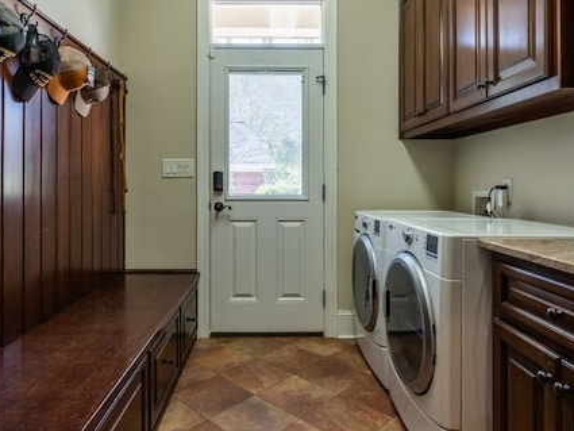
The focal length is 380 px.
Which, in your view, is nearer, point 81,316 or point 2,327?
point 2,327

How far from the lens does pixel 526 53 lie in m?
1.43

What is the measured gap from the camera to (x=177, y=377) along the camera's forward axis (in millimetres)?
1950

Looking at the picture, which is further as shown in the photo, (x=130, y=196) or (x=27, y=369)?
(x=130, y=196)

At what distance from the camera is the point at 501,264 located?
51.0 inches

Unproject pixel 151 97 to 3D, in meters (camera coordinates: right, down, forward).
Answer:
(-0.94, -0.81, 2.48)

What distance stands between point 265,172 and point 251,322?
1.04 metres

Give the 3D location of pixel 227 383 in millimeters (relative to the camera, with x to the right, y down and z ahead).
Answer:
(-322, 870, 1978)

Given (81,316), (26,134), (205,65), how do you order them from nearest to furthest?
(26,134), (81,316), (205,65)

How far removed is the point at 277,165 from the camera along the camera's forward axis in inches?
102

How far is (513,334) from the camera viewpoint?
1.23 meters

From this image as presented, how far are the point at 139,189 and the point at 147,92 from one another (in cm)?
67

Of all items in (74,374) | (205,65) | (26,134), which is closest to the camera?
(74,374)

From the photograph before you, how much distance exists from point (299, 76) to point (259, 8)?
565 millimetres

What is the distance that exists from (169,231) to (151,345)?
4.07ft

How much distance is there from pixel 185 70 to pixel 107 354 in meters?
1.94

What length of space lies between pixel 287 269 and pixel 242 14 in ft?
5.95

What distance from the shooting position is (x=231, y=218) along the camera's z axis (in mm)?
2573

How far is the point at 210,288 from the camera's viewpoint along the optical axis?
8.45 feet

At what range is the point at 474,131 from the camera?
2409mm

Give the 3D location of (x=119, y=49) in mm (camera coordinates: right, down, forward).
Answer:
(-1150, -1136, 2420)

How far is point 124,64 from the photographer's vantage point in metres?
2.45

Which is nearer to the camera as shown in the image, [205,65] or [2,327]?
[2,327]
